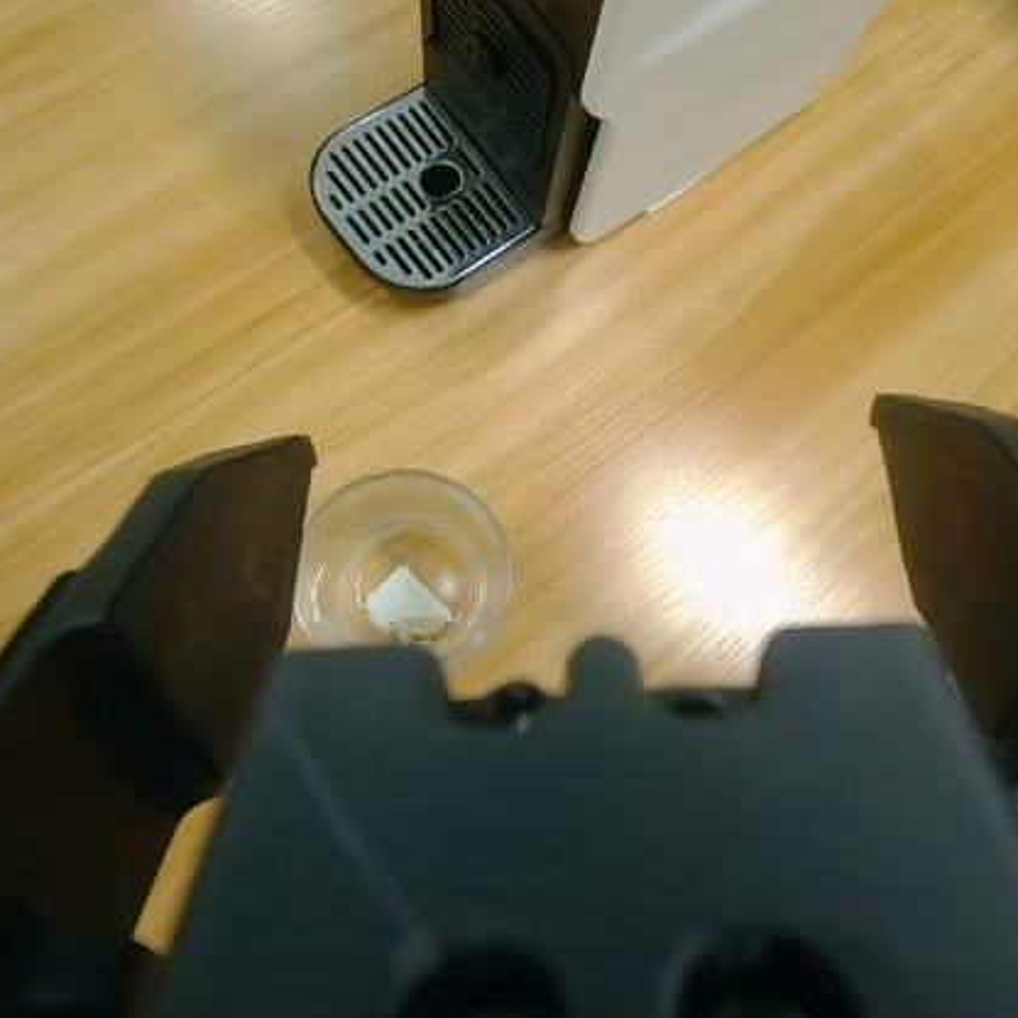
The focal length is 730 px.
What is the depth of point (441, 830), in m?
0.049
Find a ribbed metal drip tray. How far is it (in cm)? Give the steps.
Pixel: (409, 194)
Edges: (353, 126), (471, 273)
Apparent size = √((471 - 353)² + (273 - 126)²) = 189 px
Actual size ≈ 8.2 cm
Depth = focal length · actual size / apparent size = 730 · 8.2 / 189 = 31.7 cm
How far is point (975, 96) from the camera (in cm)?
42.2
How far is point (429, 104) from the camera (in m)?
0.324
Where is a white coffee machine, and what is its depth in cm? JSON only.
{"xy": [632, 15], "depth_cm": 21.1}
